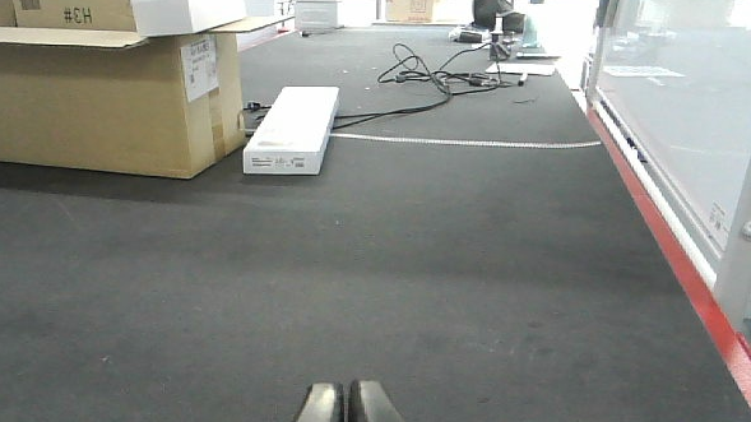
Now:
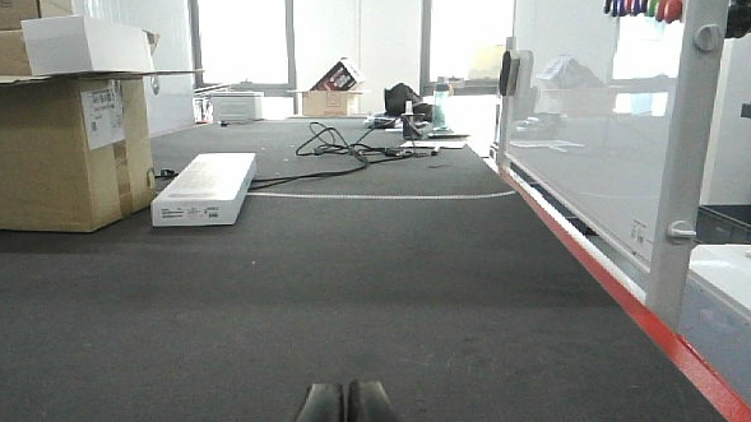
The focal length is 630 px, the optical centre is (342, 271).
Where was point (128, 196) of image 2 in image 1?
[221, 141]
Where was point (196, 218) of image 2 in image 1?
[284, 167]
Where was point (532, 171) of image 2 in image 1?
[622, 113]
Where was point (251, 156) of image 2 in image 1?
[335, 92]
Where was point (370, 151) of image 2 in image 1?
[453, 78]
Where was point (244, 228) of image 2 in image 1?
[327, 179]
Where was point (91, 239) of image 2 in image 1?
[190, 186]
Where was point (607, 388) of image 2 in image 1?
[658, 388]
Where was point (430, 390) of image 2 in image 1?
[493, 379]
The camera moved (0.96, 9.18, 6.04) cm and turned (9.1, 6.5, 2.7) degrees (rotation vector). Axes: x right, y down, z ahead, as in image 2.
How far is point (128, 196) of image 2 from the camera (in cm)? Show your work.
Same point in image 1: (221, 141)
Lens distortion: small
With the camera's turn undone = (221, 141) rotated by (-9.1, -6.5, -2.7) degrees = (144, 248)
Parallax in y = 248 - 196 = 52 px
Pixels from centre = 248 - 271 = -23 px
Depth = (focal length * move down - pixels from centre * move ahead) / parallax = (630 * 9.18 - (-23) * 6.04) / 52 = (5783.4 - (-138.92)) / 52 = 5922.32 / 52 = 113.9 cm
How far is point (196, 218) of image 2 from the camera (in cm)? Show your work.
Same point in image 1: (284, 167)
Lens distortion: small
With the camera's turn undone = (284, 167) rotated by (-9.1, -6.5, -2.7) degrees = (209, 272)
Parallax in y = 272 - 218 = 54 px
Pixels from centre = 272 - 271 = 1 px
Depth = (focal length * move down - pixels from centre * move ahead) / parallax = (630 * 9.18 - 1 * 6.04) / 54 = (5783.4 - 6.04) / 54 = 5777.36 / 54 = 107.0 cm
